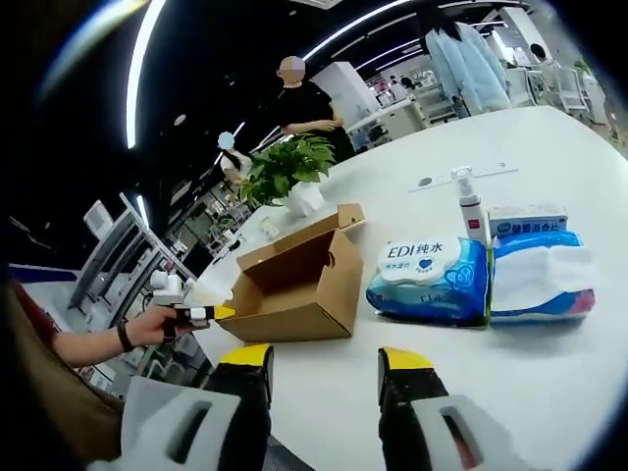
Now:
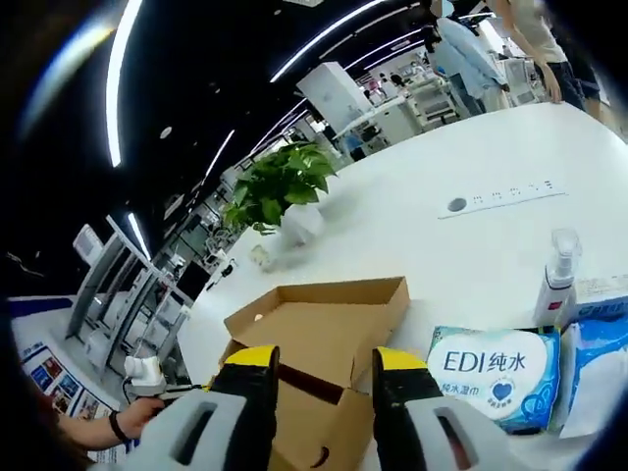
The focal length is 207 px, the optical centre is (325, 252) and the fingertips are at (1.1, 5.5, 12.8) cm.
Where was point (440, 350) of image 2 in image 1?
[386, 249]
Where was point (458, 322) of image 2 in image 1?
[404, 239]
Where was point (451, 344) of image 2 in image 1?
[394, 245]
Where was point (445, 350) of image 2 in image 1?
[390, 248]
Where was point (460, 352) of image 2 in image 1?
[399, 247]
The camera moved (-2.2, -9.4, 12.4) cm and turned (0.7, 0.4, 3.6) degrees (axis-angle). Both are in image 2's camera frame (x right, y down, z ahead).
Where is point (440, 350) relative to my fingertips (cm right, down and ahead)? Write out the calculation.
Match in image 1: (386, 249)
Lens distortion: too large to triangulate
Depth by eye: about 15.0 cm
Right of the camera: about 10.2 cm
Down from the camera: about 8.8 cm
Offset = (right, down, depth) - fingertips = (10.2, 8.8, 15.0) - (1.1, 5.5, 12.8) = (9.1, 3.3, 2.2) cm
Between the fingers? no
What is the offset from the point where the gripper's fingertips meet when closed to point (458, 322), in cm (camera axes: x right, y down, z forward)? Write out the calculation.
Match in image 1: (404, 239)
Lens distortion: too large to triangulate
Depth by eye: about 20.7 cm
Right of the camera: about 16.4 cm
Down from the camera: about 8.6 cm
Offset = (right, down, depth) - fingertips = (16.4, 8.6, 20.7) - (1.1, 5.5, 12.8) = (15.3, 3.1, 7.9) cm
Between the fingers? no
